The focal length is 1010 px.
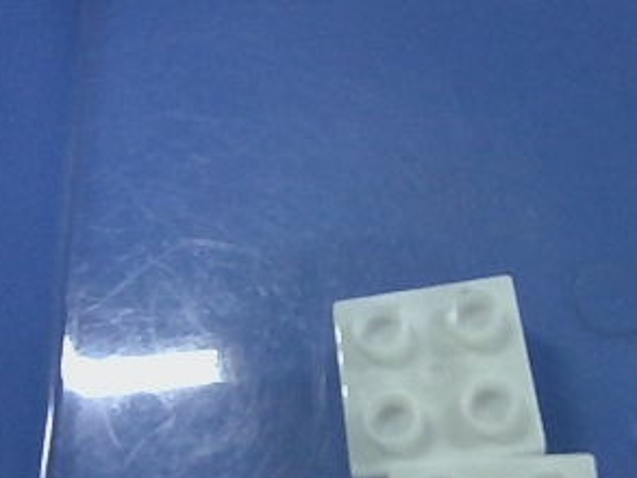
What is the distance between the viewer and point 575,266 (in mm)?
194

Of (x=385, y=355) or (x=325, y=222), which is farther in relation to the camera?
(x=325, y=222)

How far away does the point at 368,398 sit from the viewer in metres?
0.167

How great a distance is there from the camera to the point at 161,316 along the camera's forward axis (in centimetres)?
20.3

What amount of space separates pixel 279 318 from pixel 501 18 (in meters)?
0.085

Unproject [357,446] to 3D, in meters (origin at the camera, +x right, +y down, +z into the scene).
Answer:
(0.006, 0.034, 0.165)

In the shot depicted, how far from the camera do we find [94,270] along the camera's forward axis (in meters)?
0.211

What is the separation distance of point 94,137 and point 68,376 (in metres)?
0.055

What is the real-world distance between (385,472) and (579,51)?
0.107 meters

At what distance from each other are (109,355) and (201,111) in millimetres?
58

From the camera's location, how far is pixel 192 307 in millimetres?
203

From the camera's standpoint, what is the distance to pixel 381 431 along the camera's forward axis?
0.164m

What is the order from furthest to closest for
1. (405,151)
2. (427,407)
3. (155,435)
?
(405,151) > (155,435) > (427,407)

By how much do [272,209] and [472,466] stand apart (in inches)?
3.06

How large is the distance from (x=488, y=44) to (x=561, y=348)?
0.074m

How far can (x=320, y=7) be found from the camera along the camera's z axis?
23.4 cm

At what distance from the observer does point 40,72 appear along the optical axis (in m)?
0.227

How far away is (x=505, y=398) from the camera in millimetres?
163

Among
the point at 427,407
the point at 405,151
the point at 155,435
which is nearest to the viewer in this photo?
the point at 427,407

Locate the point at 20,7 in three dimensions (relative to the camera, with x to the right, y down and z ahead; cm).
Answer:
(-6.3, -5.0, 22.5)

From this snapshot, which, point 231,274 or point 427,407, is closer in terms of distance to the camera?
point 427,407

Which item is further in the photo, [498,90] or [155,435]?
[498,90]

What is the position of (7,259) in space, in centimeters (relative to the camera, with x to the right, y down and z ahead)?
(-5.9, 0.4, 20.1)
